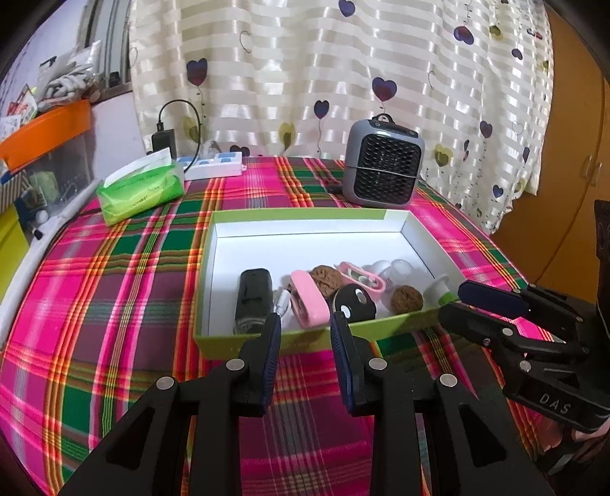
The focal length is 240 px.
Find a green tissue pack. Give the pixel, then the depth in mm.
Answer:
(141, 189), 266 mm

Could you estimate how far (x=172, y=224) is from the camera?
262 mm

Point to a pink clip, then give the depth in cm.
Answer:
(362, 279), 20.9 cm

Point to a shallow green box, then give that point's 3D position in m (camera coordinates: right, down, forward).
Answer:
[297,214], at (-0.008, -0.048, 0.252)

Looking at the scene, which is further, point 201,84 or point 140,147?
point 140,147

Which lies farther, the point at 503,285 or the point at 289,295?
the point at 503,285

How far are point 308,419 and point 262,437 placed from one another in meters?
0.032

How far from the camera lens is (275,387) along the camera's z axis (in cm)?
14.1

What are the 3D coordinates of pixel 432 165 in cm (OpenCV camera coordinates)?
(38.3, -28.3, 59.2)

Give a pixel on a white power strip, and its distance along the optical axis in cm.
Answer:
(215,165), 36.9 cm

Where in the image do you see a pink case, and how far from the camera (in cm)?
[309, 303], 16.9 cm

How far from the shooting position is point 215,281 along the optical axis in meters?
0.203

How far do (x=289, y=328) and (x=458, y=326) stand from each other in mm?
118

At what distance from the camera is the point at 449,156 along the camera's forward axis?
58.0cm

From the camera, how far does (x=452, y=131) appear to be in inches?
20.75

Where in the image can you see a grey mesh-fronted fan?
(383, 162)

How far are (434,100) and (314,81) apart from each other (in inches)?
12.88

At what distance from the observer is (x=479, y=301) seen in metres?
0.137

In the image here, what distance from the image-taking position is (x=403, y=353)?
169 millimetres

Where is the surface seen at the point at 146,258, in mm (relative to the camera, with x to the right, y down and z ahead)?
(-172, -1, 214)

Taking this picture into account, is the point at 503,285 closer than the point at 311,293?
No

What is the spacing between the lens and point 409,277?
20.9 centimetres

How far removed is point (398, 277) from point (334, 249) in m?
0.078
